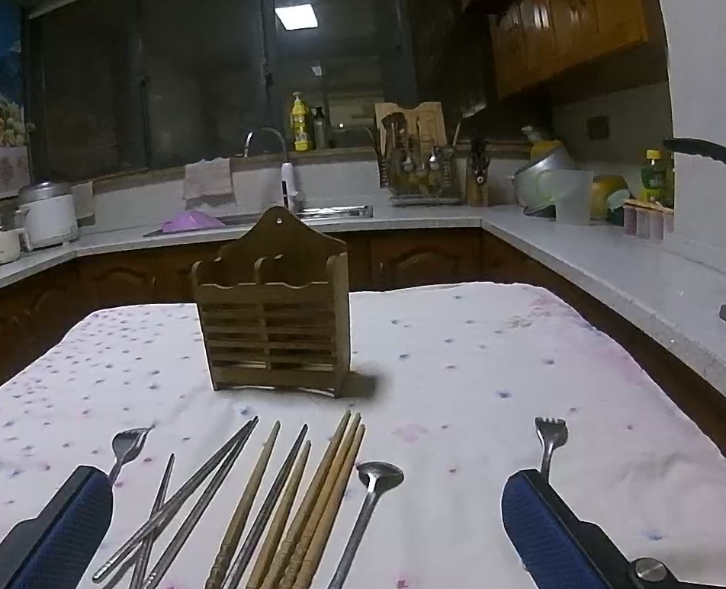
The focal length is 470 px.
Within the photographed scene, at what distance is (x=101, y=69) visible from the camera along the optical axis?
1.977 m

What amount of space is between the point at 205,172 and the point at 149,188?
298 millimetres

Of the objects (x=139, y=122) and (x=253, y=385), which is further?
(x=139, y=122)

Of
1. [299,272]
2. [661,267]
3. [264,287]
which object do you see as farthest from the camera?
[661,267]

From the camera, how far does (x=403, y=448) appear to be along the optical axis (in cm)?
36.4

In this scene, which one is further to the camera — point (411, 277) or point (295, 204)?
point (295, 204)

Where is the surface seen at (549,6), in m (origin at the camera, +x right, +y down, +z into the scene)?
(0.616, -0.917, 1.203)

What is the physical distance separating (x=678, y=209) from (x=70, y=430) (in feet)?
3.681

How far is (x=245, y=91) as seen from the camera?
6.644ft

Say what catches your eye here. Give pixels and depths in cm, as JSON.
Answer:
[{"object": "fork", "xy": [128, 446], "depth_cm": 35.8}, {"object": "wooden utensil holder", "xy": [273, 312], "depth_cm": 44.8}, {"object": "white floral cloth", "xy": [484, 392], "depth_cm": 44.9}, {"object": "spoon", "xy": [347, 552], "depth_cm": 25.4}]

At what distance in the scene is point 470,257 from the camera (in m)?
1.482

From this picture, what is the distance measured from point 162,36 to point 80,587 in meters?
2.451

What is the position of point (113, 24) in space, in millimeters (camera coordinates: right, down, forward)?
(-1246, -1469, 1920)

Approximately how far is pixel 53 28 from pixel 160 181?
1.261m

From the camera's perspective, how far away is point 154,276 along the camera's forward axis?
151.1 cm

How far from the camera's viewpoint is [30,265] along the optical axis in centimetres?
125.0

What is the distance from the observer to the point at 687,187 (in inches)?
31.17

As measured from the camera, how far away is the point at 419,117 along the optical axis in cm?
173.8
